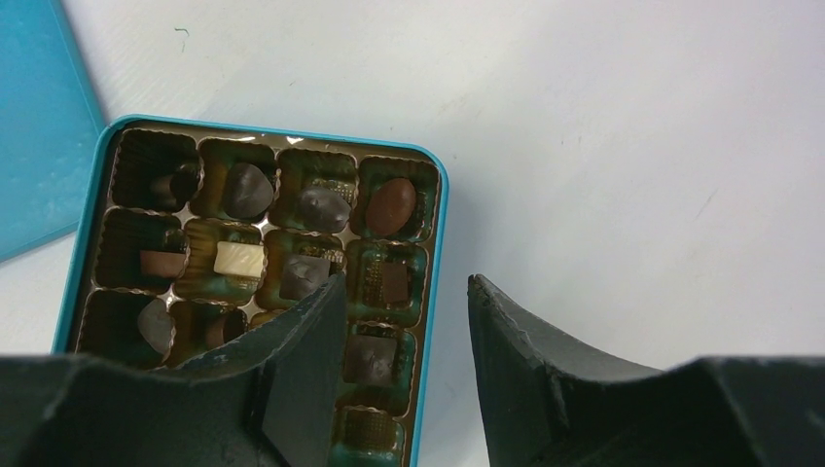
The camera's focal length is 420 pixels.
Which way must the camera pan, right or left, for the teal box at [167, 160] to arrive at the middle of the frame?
left
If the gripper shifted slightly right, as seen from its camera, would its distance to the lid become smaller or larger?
larger
